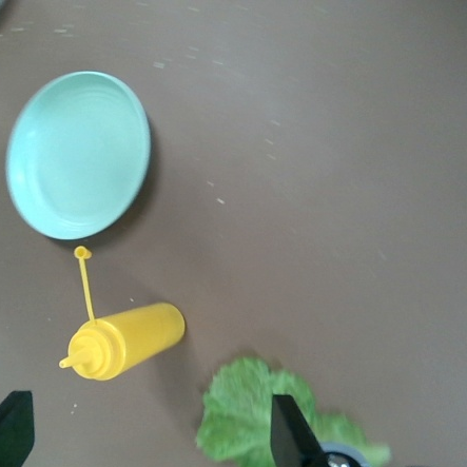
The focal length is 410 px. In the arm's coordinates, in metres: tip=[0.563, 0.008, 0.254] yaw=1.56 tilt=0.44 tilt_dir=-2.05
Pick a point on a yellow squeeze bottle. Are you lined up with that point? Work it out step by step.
Yellow squeeze bottle: pixel (113, 343)
Where the gripper would land: (270, 333)
Error right in the picture: about -0.091 m
Error up in the picture: about 0.006 m (measured in the arm's xy plane; from this camera angle, the point appears below the landing spot)
Picture right, in the arm's axes = (cos(yaw), sin(yaw)) = (cos(1.56), sin(1.56)) = (0.011, 1.000)
Picture up, in the arm's axes = (-sin(yaw), cos(yaw)) = (-1.000, 0.011)
Move = error right * picture right + error up * picture up = -0.091 * (0.011, 1.000) + 0.006 * (-1.000, 0.011) = (-0.007, -0.091) m
New position = tip + move = (0.563, 0.008) + (-0.007, -0.091) = (0.556, -0.083) m
Length of the move = sqrt((-0.007)^2 + (-0.091)^2) = 0.091 m
Lined up (within 0.02 m)? 0.091 >= 0.02, so no
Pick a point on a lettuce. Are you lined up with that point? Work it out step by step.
Lettuce: pixel (233, 432)
Where the gripper would land: (270, 333)
Error right in the picture: about -0.035 m
Error up in the picture: about -0.094 m
Picture right, in the arm's axes = (cos(yaw), sin(yaw)) = (cos(1.56), sin(1.56)) = (0.011, 1.000)
Picture up, in the arm's axes = (-sin(yaw), cos(yaw)) = (-1.000, 0.011)
Move = error right * picture right + error up * picture up = -0.035 * (0.011, 1.000) + (-0.094) * (-1.000, 0.011) = (0.094, -0.036) m
New position = tip + move = (0.563, 0.008) + (0.094, -0.036) = (0.657, -0.028) m
Length of the move = sqrt(0.094^2 + (-0.036)^2) = 0.101 m
Lined up (within 0.02 m)? 0.101 >= 0.02, so no
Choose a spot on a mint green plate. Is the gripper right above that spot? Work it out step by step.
Mint green plate: pixel (78, 152)
Where the gripper would land: (270, 333)
Error right in the picture: about -0.227 m
Error up in the picture: about 0.213 m
Picture right, in the arm's axes = (cos(yaw), sin(yaw)) = (cos(1.56), sin(1.56)) = (0.011, 1.000)
Picture up, in the arm's axes = (-sin(yaw), cos(yaw)) = (-1.000, 0.011)
Move = error right * picture right + error up * picture up = -0.227 * (0.011, 1.000) + 0.213 * (-1.000, 0.011) = (-0.215, -0.225) m
New position = tip + move = (0.563, 0.008) + (-0.215, -0.225) = (0.348, -0.217) m
Length of the move = sqrt((-0.215)^2 + (-0.225)^2) = 0.311 m
Lined up (within 0.02 m)? 0.311 >= 0.02, so no
